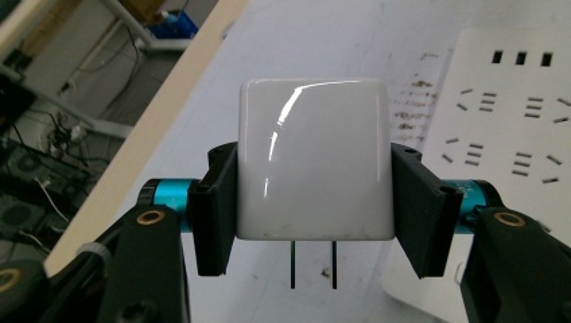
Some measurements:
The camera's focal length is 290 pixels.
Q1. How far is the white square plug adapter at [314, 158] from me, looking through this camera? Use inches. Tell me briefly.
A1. Approximately 3.1 inches.

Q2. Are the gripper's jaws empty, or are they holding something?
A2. The jaws are holding an object between them.

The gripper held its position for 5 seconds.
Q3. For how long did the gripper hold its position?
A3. 5 seconds

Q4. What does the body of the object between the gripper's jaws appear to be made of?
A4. It appears to be made of glossy plastic.

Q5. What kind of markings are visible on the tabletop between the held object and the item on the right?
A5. Dark smudges or scuff marks

